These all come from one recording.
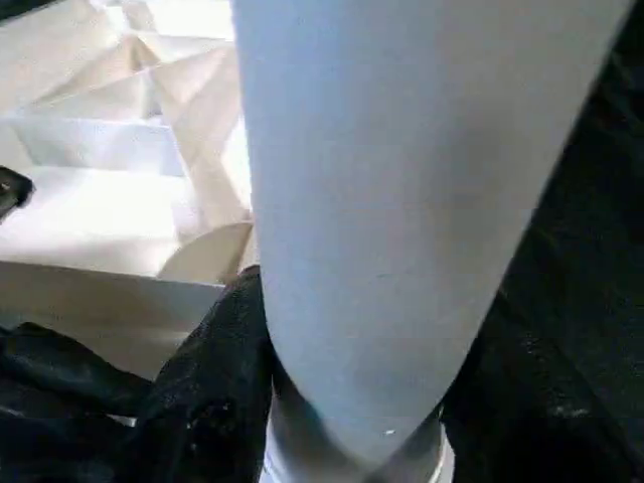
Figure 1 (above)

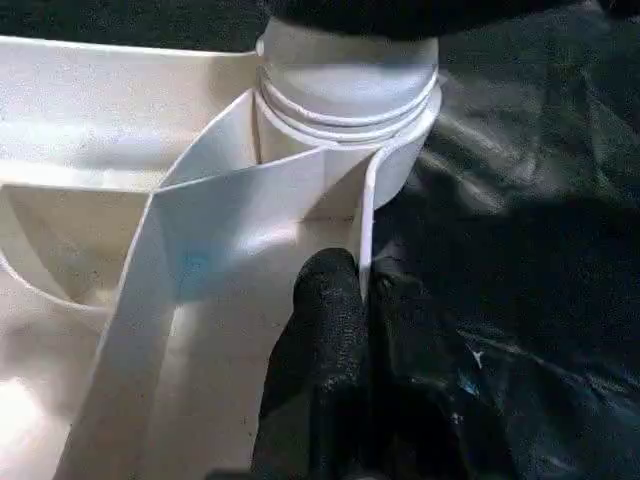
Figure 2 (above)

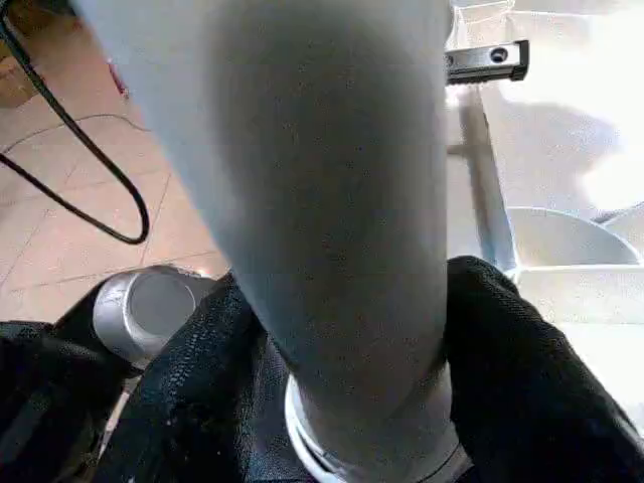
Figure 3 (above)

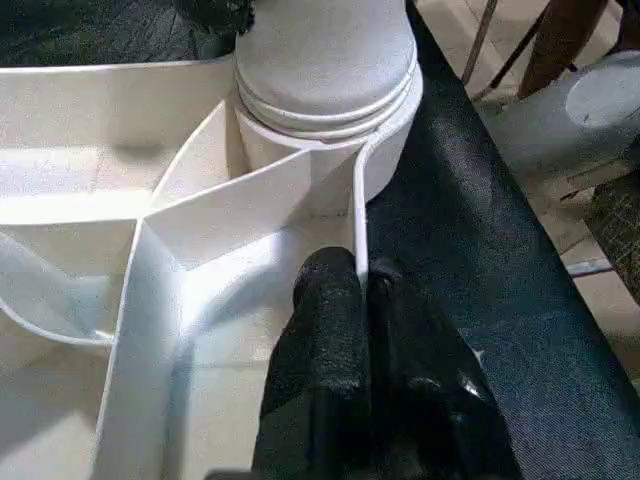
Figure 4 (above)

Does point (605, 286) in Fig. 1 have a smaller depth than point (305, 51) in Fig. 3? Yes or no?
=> No.
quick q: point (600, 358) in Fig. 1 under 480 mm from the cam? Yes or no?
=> Yes.
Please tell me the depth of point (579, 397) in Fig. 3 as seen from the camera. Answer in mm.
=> 62
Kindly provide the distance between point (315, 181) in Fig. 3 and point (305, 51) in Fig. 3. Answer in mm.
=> 16
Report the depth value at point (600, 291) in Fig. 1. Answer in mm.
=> 225
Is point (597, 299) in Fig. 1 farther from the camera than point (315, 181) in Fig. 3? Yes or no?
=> Yes.
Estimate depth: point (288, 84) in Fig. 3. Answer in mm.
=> 45
